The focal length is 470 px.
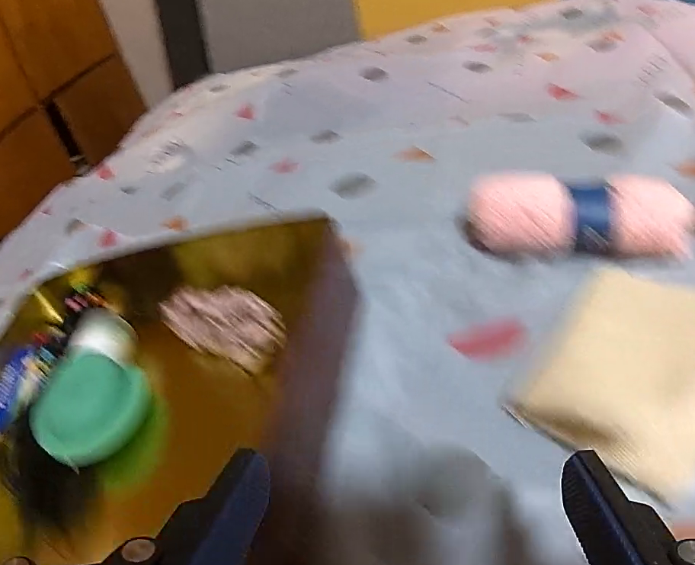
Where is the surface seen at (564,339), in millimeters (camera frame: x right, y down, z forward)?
(95, 24, 191)

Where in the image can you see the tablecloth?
[418, 117]

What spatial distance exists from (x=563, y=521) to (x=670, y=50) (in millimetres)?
490

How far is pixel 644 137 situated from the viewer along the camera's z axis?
0.993 ft

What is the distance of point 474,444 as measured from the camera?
176 millimetres

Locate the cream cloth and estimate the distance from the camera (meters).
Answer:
(639, 376), 0.149 meters

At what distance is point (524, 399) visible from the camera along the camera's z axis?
0.18 meters

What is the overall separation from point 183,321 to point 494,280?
174mm

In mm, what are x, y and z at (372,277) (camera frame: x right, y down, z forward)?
(14, -3, 268)

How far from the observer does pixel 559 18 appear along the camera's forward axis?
56.1 cm

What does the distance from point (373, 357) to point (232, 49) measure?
37.92 inches

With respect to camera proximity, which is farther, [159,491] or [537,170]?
[537,170]

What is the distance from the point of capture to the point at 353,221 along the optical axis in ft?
1.04

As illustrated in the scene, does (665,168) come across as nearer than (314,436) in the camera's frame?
No

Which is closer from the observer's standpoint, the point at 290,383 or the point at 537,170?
the point at 290,383

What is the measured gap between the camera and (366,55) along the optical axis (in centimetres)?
66.2

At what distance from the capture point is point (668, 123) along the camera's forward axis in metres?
0.30

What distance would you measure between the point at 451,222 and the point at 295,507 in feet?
0.65

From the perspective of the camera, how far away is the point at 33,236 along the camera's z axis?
574 millimetres
